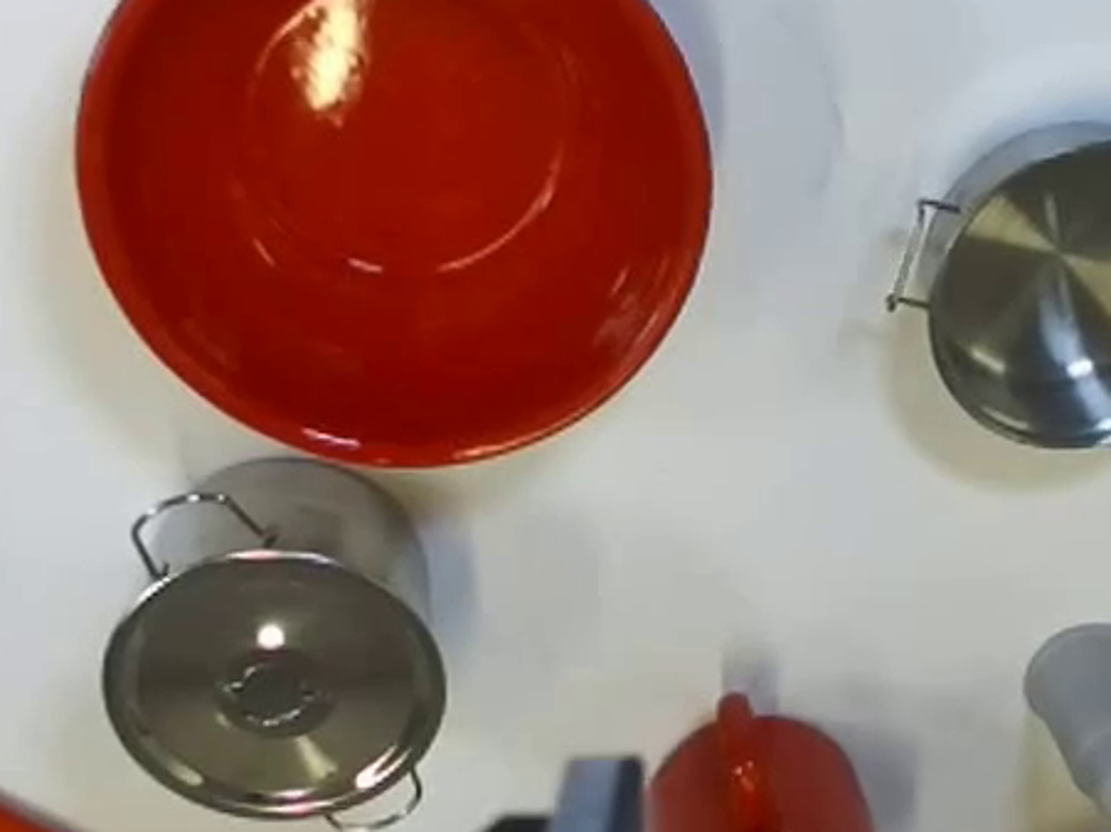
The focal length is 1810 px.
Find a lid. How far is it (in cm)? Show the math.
Position in the image: (269, 668)
Opposite edges: (104, 683), (444, 683)
Size in the image = 444 - 104 = 340 px
Real size ≈ 9.8 cm
Depth = focal length * real size / size in the image = 1810 * 9.8 / 340 = 52.2 cm
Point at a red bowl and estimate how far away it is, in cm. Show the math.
Position in the image: (390, 114)
Opposite edges: (77, 168), (708, 168)
Size in the image = 708 - 77 = 631 px
Real size ≈ 16.4 cm
Depth = focal length * real size / size in the image = 1810 * 16.4 / 631 = 47.0 cm
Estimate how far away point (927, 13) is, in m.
0.52
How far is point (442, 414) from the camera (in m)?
0.52
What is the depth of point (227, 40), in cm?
49.0
